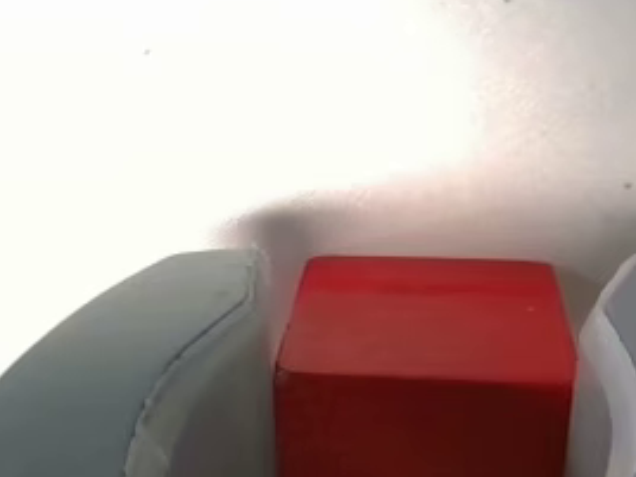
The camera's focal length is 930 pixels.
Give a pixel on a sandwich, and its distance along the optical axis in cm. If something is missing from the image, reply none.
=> none
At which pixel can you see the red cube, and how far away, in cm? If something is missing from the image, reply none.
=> (425, 421), 12 cm
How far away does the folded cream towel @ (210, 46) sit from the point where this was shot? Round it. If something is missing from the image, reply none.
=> none
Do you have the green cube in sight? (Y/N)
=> N
